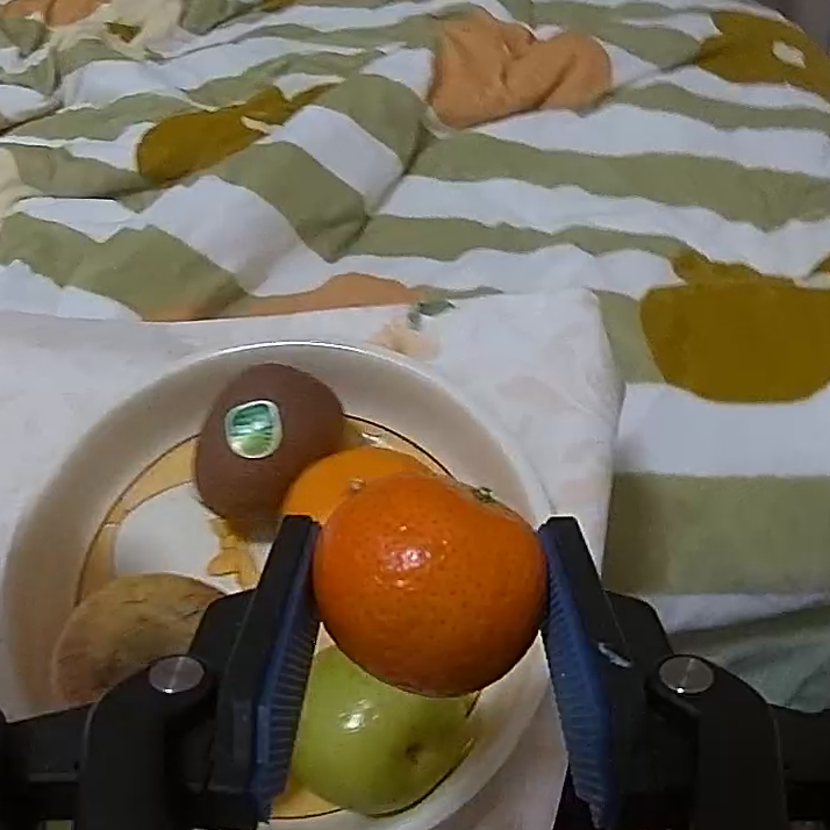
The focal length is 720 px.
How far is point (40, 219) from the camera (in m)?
0.688
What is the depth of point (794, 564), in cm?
37.6
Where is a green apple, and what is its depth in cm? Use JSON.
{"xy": [373, 749], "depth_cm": 17.2}
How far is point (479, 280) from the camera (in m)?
0.539
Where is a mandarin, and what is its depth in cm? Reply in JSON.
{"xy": [424, 571], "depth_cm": 9.8}
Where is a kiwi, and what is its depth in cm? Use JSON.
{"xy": [141, 619], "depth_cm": 18.4}
